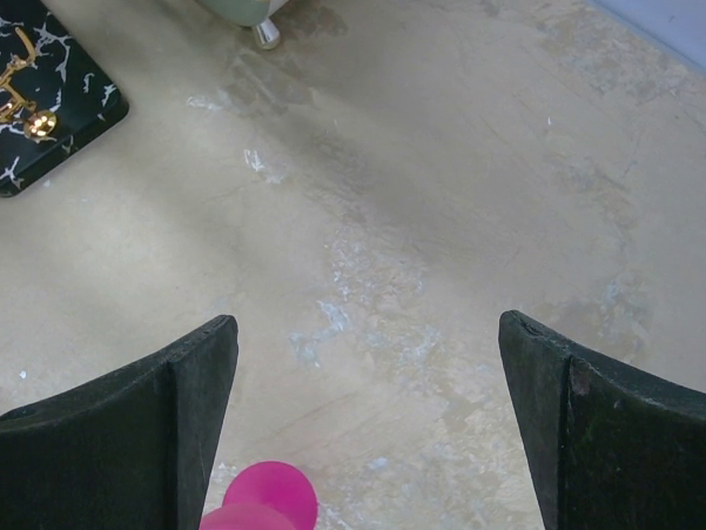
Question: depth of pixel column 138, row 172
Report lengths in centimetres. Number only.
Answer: 41.9

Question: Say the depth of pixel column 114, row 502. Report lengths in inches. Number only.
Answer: 3.1

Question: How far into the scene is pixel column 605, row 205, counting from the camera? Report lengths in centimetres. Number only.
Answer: 42.8

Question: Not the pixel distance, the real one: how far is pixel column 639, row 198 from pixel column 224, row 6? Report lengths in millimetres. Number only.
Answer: 417

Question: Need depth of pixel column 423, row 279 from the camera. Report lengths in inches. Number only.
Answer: 16.0

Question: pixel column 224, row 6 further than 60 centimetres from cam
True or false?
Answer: false

